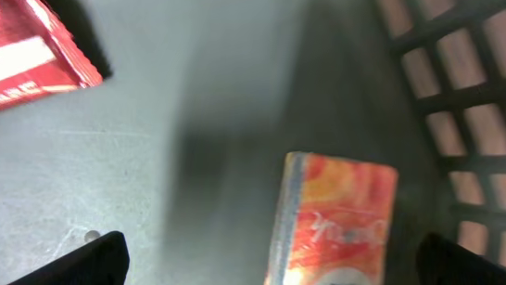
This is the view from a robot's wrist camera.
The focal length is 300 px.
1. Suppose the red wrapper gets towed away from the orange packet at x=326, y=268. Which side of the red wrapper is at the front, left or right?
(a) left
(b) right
(a)
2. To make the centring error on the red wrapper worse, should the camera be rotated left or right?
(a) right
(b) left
(a)
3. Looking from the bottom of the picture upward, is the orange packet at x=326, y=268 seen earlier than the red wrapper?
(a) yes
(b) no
(a)
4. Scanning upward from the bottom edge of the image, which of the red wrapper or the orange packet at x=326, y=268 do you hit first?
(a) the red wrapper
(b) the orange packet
(b)
